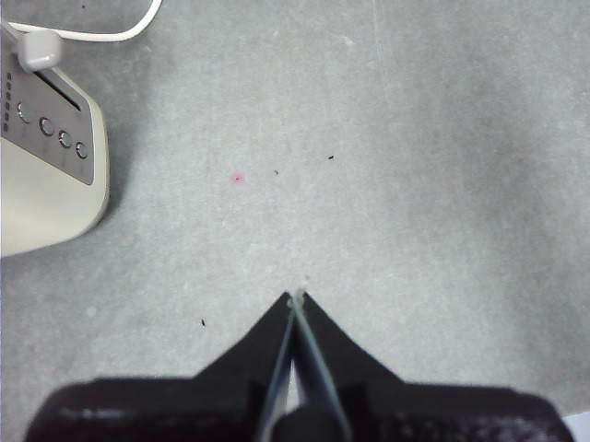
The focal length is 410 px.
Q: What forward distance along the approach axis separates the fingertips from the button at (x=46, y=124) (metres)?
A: 0.188 metres
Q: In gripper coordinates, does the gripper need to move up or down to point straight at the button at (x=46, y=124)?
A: up
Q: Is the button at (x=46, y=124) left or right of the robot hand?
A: left
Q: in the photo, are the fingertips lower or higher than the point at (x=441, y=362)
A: higher
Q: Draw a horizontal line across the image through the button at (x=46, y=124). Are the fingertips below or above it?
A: below
